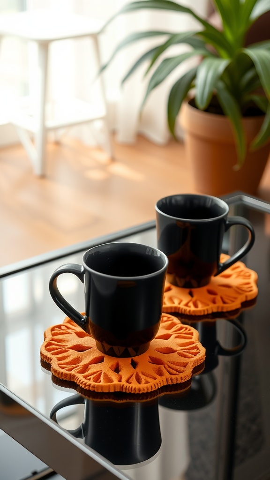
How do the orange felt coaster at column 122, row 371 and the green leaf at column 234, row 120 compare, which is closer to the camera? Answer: The orange felt coaster.
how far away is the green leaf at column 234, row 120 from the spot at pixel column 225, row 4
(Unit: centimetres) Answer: 32.7 cm.
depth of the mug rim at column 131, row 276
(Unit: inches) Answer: 41.1 in.
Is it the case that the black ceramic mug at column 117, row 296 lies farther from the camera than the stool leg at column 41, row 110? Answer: No.
